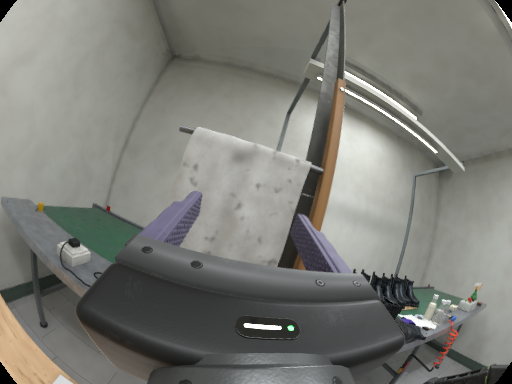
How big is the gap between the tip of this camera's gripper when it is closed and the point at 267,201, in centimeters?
6.9

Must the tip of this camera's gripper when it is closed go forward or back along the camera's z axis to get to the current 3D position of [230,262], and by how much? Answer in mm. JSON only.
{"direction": "back", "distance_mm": 114}

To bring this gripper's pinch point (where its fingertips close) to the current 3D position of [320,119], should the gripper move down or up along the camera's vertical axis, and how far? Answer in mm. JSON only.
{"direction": "up", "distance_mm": 166}

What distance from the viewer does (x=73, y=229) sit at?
22.86 inches

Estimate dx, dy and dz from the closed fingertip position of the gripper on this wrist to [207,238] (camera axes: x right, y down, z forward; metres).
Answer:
(-0.057, 0.040, 0.054)

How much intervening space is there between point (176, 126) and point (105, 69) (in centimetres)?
94.4

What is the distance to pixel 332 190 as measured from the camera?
177.9 centimetres

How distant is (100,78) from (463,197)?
4.419 meters

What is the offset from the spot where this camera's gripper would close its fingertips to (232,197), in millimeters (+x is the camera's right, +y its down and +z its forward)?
(-23, -15, 61)

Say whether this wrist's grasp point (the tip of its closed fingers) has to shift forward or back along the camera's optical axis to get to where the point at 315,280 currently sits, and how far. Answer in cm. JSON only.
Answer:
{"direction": "back", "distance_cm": 11.5}

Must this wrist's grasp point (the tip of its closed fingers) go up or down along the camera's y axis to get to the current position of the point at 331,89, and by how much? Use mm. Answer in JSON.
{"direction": "up", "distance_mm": 249}

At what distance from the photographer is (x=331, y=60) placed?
0.354 m

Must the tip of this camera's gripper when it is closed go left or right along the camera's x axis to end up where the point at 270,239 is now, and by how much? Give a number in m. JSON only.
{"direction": "right", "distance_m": 0.028}

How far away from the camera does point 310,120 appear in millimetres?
1831

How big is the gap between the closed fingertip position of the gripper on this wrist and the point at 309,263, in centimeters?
8.0

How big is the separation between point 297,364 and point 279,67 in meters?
2.156

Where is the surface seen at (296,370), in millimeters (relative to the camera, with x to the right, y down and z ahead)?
(8, 36, 24)

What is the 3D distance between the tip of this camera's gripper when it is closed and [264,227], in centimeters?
6.9

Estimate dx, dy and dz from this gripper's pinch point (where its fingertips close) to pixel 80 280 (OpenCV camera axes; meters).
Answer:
(-0.506, 0.237, 0.136)

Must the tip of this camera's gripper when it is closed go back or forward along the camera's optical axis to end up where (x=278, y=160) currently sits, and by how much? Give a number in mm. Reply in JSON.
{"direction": "forward", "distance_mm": 71}
